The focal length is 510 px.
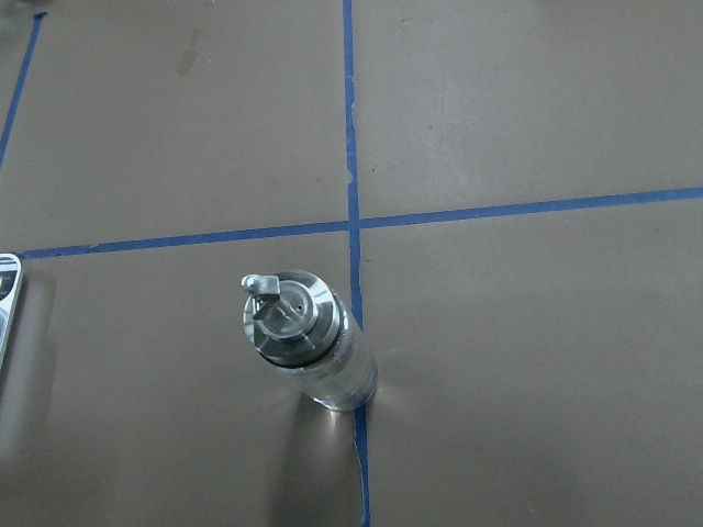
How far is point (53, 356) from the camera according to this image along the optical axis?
46.4 centimetres

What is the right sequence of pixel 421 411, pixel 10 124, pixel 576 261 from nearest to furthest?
1. pixel 421 411
2. pixel 576 261
3. pixel 10 124

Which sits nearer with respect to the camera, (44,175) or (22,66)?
(44,175)

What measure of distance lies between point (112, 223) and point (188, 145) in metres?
0.112

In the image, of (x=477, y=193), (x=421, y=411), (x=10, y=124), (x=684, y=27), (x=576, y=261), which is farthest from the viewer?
(x=10, y=124)

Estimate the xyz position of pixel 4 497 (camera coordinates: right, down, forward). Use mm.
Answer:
(-289, 196, 419)

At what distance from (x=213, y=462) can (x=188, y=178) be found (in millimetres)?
279

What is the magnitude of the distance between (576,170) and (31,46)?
0.656 m

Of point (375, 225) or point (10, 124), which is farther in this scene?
point (10, 124)

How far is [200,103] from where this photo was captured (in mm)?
560

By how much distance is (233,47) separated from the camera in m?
0.586

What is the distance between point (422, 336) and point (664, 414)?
0.189 metres

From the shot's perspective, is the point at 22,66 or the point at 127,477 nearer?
the point at 127,477

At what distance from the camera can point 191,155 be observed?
0.534 metres

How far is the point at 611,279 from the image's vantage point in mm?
426

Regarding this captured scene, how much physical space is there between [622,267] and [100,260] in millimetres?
479

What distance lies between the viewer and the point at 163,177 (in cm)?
52.8

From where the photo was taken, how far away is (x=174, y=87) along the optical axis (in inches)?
22.62

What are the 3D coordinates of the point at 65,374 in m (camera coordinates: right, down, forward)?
(-0.258, 0.102, 0.455)

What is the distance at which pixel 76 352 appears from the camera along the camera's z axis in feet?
1.515

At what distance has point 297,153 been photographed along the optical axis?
1.698 feet

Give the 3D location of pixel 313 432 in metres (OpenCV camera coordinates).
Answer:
(-0.032, 0.137, 0.409)

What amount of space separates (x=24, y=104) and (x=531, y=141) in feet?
1.873
